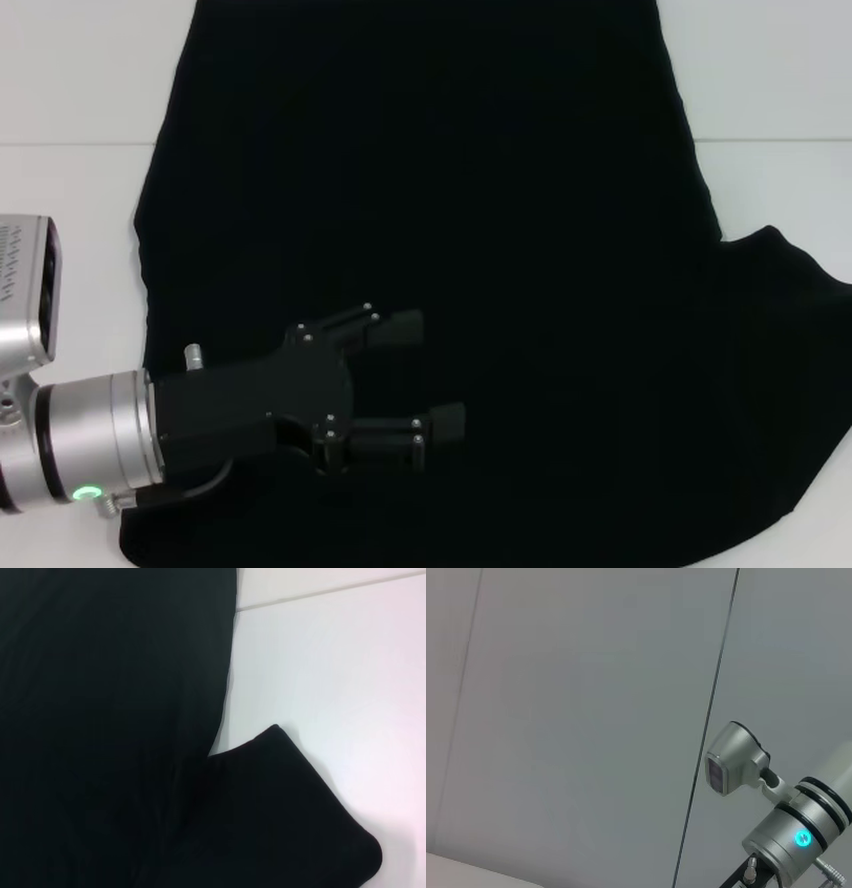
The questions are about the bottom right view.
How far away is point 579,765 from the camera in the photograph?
926mm

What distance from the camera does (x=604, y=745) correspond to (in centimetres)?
91.7

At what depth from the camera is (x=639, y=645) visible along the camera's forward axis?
90.9 centimetres

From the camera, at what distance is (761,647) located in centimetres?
86.4

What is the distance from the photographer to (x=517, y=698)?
0.955 meters

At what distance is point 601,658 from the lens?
3.026 ft

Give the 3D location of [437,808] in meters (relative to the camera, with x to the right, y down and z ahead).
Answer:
(-0.306, 0.123, 0.983)

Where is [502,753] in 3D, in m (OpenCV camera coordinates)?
(-0.203, 0.038, 0.959)

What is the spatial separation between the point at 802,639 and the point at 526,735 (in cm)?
41.5

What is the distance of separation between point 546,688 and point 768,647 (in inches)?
12.75

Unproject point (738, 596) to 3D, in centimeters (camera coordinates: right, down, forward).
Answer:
(13.4, -17.9, 87.5)

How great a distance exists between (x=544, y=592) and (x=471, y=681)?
0.563 feet

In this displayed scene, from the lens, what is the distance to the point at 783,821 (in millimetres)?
558

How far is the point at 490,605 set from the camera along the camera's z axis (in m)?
0.969

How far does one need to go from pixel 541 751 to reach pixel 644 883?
0.243 metres

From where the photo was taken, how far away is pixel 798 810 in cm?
55.6

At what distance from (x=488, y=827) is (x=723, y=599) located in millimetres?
477

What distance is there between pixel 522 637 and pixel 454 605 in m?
0.120
